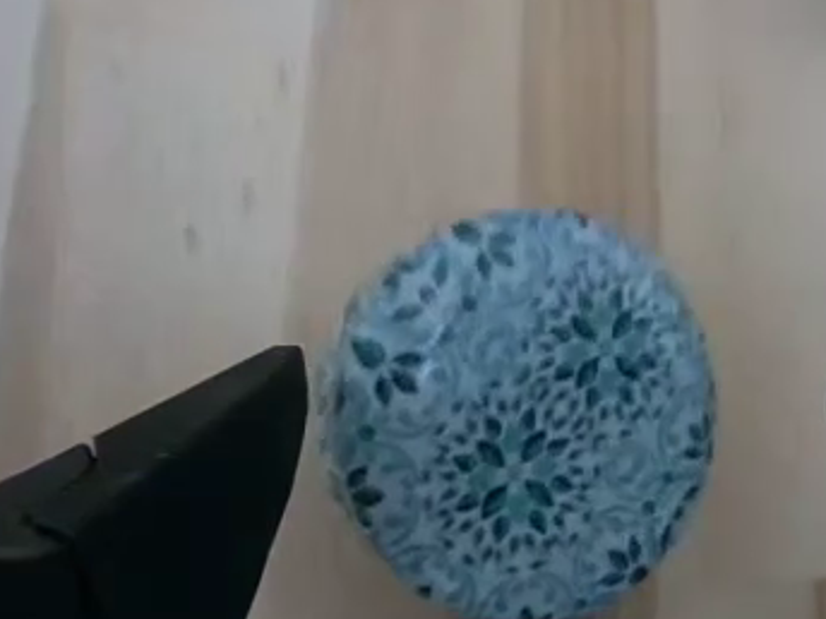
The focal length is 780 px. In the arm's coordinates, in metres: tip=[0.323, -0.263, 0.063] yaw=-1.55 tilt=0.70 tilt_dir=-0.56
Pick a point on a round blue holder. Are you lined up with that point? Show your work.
Round blue holder: at (522, 404)
Spot straight below the gripper: (568, 381)
Error right in the image ≈ -0.007 m
Error up in the image ≈ -0.003 m
Image right, in the arm's axes = (cos(yaw), sin(yaw)) = (cos(-1.55), sin(-1.55)) = (0.021, -1.000)
Image up, in the arm's axes = (-sin(yaw), cos(yaw)) = (1.000, 0.021)
Move = error right × image right + error up × image up = -0.007 × (0.021, -1.000) + (-0.003) × (1.000, 0.021) = (-0.003, 0.007) m
Goal = tip + move = (0.323, -0.263) + (-0.003, 0.007) = (0.320, -0.256) m
Distance to move = √((-0.003)² + 0.007²) = 0.008 m
Lined up (within 0.02 m)? 0.008 < 0.02, so yes
